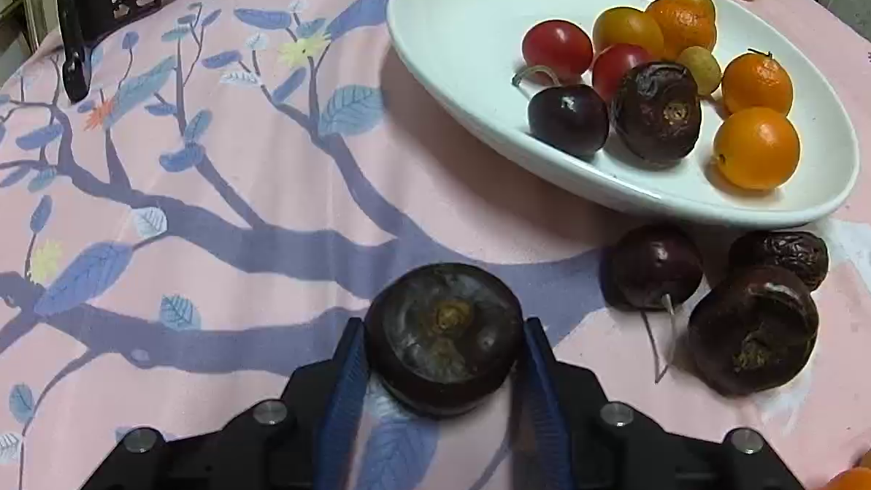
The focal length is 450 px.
Which way would a fan aimed from the dark round mangosteen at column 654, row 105 at the largest dark fruit at column 443, row 332 push the air, right or left as seen by the camera?
A) right
B) left
Answer:
B) left
If a scanner swept across the photo starting from its left edge, which would it reach first, the dark round mangosteen or the largest dark fruit at column 443, row 332?
A) the largest dark fruit
B) the dark round mangosteen
Answer:
A) the largest dark fruit
Sliding a ruler held flat across the picture from its top edge downward, which of the largest dark fruit at column 443, row 332 or the dark round mangosteen does the ruler reach first?
A) the dark round mangosteen
B) the largest dark fruit
Answer:
A) the dark round mangosteen
If the picture were mirrored top-to-bottom, would the dark round mangosteen then sit nearer the top edge than the largest dark fruit at column 443, row 332?
A) yes
B) no
Answer:
B) no
